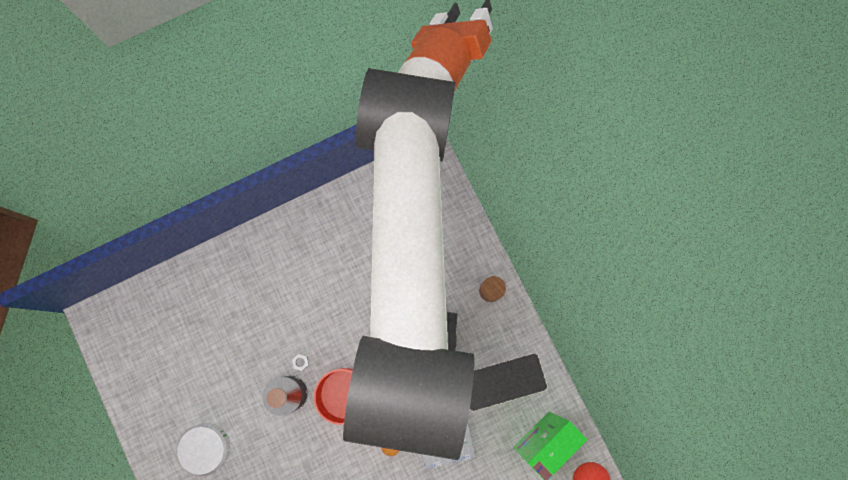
How far back from the lens is the spot at pixel (x=586, y=468)? Reply in plain English.
Answer: About 1.24m.
depth of the cylinder at (x=492, y=289)
Reply in plain English.
Answer: 1.28m, roughly.
The bottle at (x=285, y=395) — depth? Reply in plain English.
Answer: Looks like 1.16m.
How far is the phone at (x=507, y=381) from where the picture was taken? Reply in plain English.
Answer: Its depth is about 1.30m.
Which sits in front relative to the camera, the box at (x=550, y=444) or the spot at pixel (x=751, y=53)? Reply in plain English.
Answer: Should be the box at (x=550, y=444).
what depth is the spot at pixel (x=601, y=475) at
Reply in plain English.
Answer: It's about 1.23m away.
Nearer to camera: the spot at pixel (x=416, y=385), or the spot at pixel (x=598, y=359)? Reply in plain English.
Answer: The nearer one is the spot at pixel (x=416, y=385).
